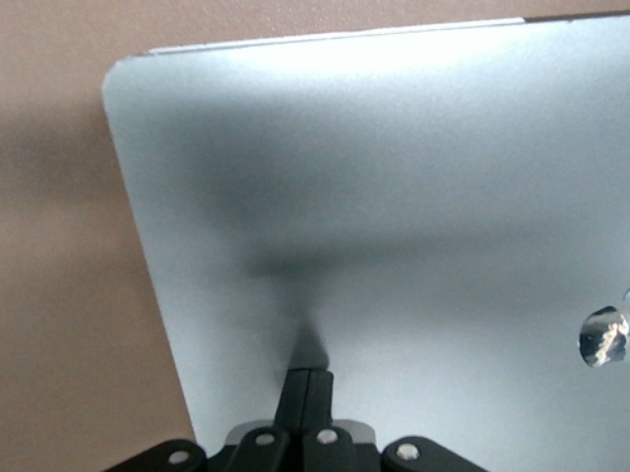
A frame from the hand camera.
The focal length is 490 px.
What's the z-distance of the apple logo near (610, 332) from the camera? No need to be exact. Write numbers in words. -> twenty centimetres
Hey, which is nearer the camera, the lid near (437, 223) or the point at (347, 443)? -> the point at (347, 443)
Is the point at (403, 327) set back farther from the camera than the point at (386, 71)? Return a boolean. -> true
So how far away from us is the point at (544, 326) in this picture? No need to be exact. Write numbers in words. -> nineteen centimetres
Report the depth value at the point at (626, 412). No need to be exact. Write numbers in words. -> twenty-one centimetres
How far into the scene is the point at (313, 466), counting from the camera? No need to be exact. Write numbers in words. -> eleven centimetres
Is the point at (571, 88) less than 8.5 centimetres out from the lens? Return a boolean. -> false
